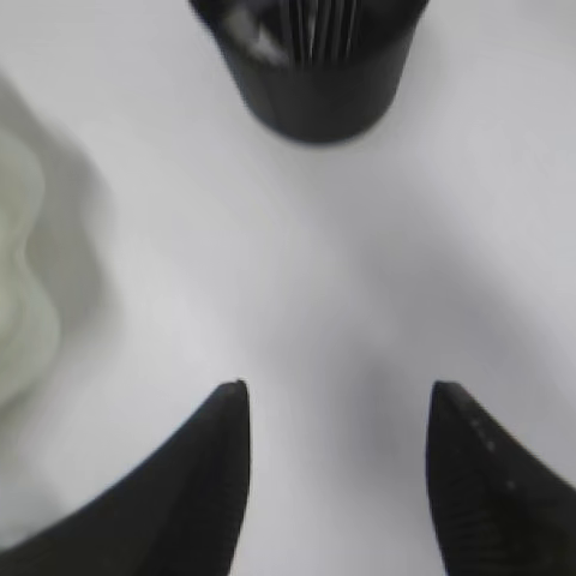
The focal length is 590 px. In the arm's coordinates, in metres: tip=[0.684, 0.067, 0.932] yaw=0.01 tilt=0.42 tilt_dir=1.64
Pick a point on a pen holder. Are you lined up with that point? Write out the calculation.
Pen holder: pixel (313, 65)
Where the gripper would land: (339, 354)
Gap right in the image ~ -0.010 m
Gap up in the image ~ 0.108 m
Image right, in the arm's axes = (cos(yaw), sin(yaw)) = (cos(0.01), sin(0.01)) = (1.000, 0.010)
Image up, in the arm's axes = (-sin(yaw), cos(yaw)) = (-0.010, 1.000)
Move = gap right * image right + gap up * image up = -0.010 * (1.000, 0.010) + 0.108 * (-0.010, 1.000) = (-0.011, 0.108) m
New position = tip + move = (0.684, 0.067) + (-0.011, 0.108) = (0.673, 0.175) m
Distance to move = sqrt((-0.011)**2 + 0.108**2) = 0.109 m
Lined up (within 0.02 m)? 0.109 >= 0.02, so no
